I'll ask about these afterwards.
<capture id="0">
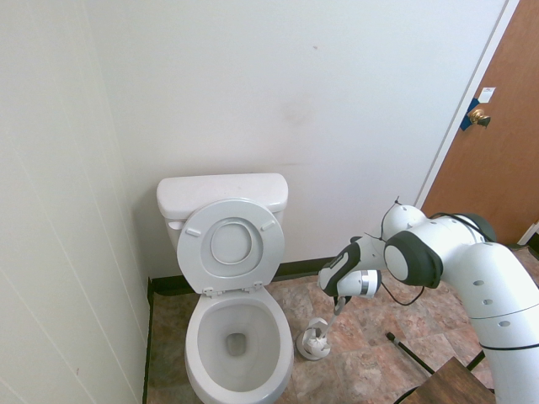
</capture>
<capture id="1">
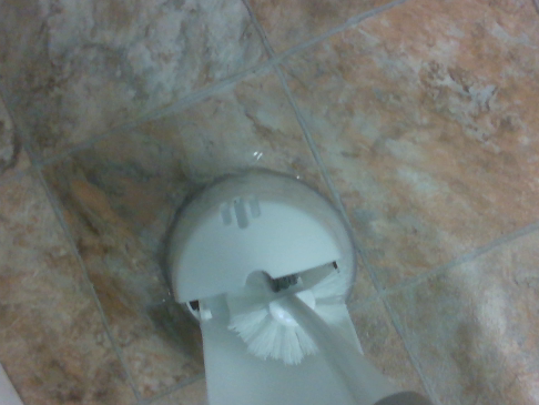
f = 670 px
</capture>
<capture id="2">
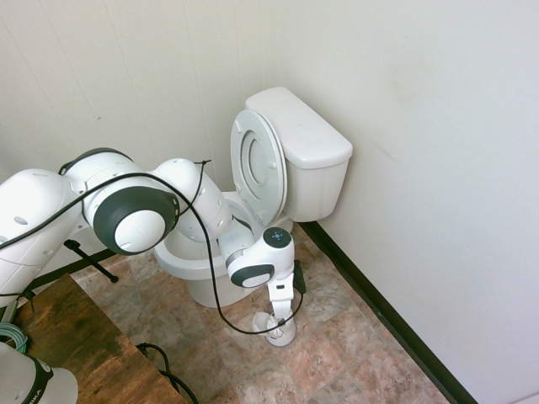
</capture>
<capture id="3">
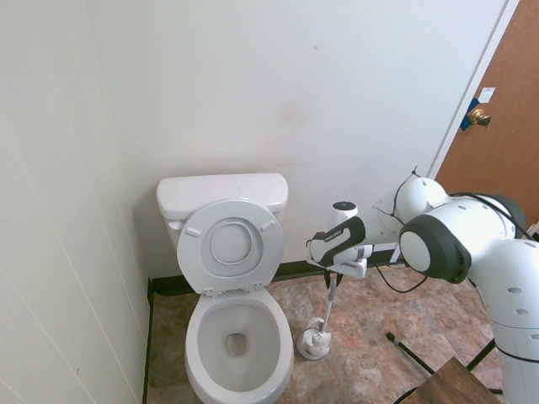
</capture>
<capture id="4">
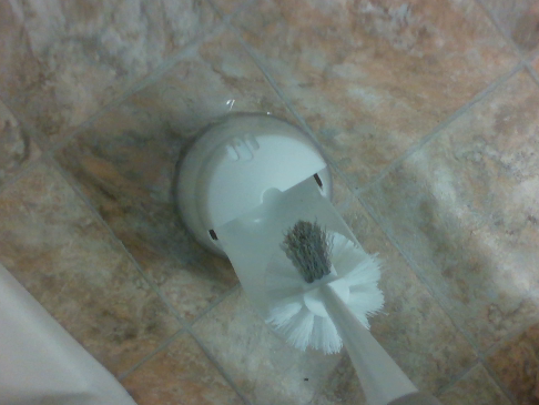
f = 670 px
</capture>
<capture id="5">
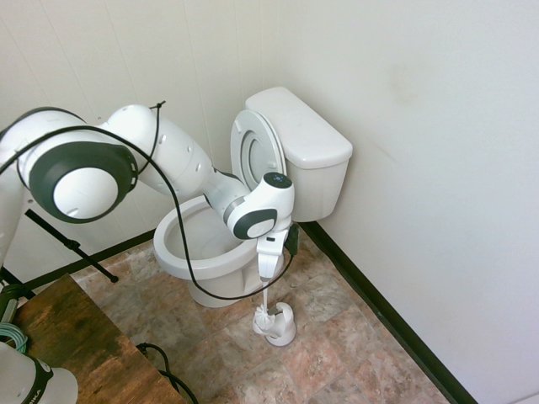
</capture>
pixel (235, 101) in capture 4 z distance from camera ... 604 mm.
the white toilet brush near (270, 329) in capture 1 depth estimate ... 390 mm.
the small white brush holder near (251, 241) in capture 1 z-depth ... 331 mm.
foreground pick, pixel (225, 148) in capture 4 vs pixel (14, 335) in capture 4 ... Pixel (225, 148) in capture 4.
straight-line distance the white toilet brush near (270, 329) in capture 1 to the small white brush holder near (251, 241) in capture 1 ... 81 mm.
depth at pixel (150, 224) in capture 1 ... 507 mm.
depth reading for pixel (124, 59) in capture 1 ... 509 mm.
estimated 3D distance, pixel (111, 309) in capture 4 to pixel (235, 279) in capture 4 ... 114 mm.
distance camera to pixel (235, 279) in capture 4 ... 614 mm.
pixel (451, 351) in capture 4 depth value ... 636 mm.
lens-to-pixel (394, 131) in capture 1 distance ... 503 mm.
